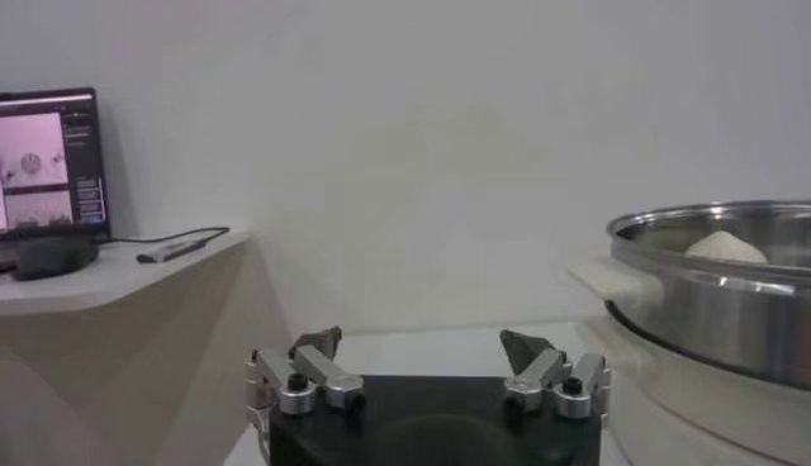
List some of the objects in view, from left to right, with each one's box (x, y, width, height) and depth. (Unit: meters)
- laptop: [0, 87, 110, 183]; 0.696 m
- black computer mouse: [11, 237, 88, 44]; 0.485 m
- silver steamer pot: [572, 201, 239, 189]; 0.262 m

